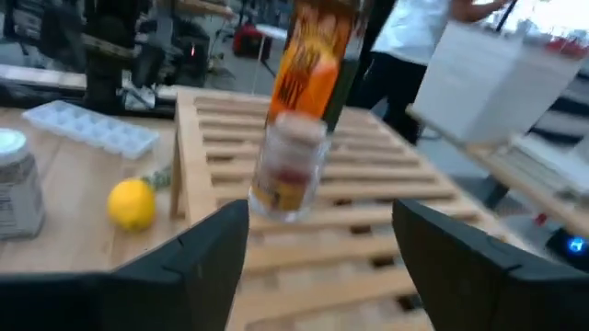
<question>Scanning sideways across the image, starting from which edge, left or right, would the yellow lemon turn up later?</question>
<answer>right</answer>
<question>Picture this frame reflected across its vertical center line. On which side of the yellow lemon, left or right, does the white-capped jar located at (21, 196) land?</question>
<answer>right</answer>
